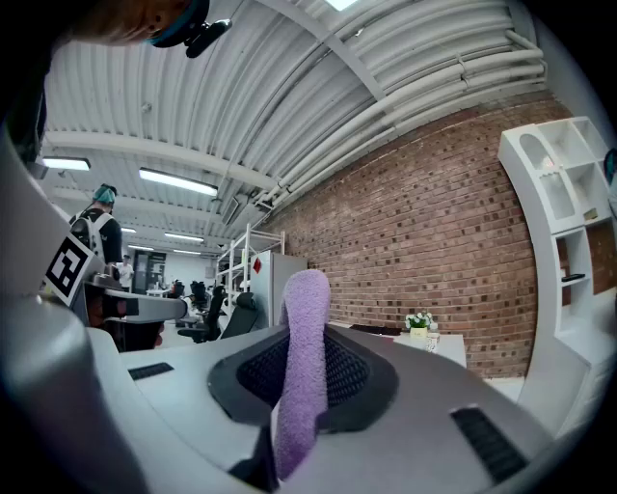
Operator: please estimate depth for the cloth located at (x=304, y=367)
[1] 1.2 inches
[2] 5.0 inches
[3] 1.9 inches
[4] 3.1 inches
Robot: [4]
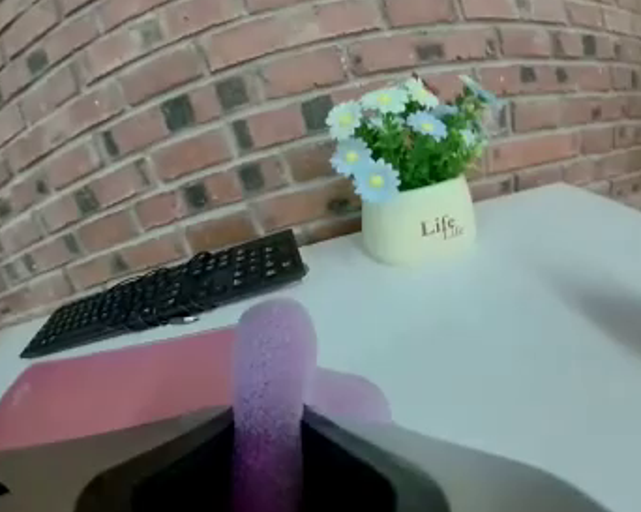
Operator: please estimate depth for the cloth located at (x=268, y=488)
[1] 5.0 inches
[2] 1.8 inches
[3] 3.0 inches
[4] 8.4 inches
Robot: [3]
